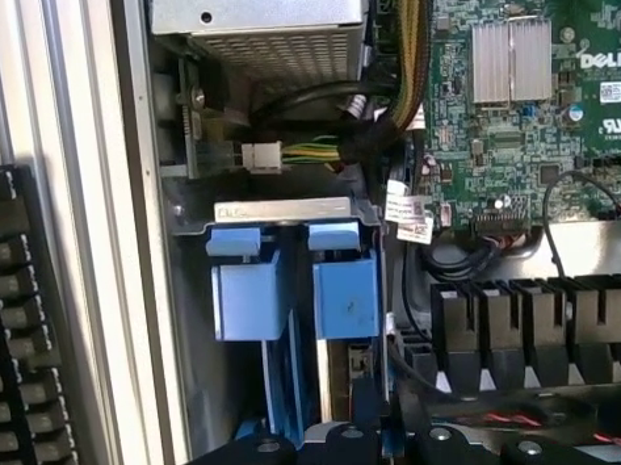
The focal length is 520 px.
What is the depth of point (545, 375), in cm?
23.7
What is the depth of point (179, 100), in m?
0.176
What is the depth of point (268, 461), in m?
0.096
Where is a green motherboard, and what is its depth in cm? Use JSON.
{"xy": [604, 100], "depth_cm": 29.7}
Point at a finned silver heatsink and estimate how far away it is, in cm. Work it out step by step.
Pixel: (511, 53)
Edges: (470, 62), (550, 60)
Apparent span = √((550 − 470)² + (62 − 60)²) = 80 px
Real span ≈ 4.4 cm
Distance = focal length × real span / apparent span = 520 × 4.4 / 80 = 28.6 cm
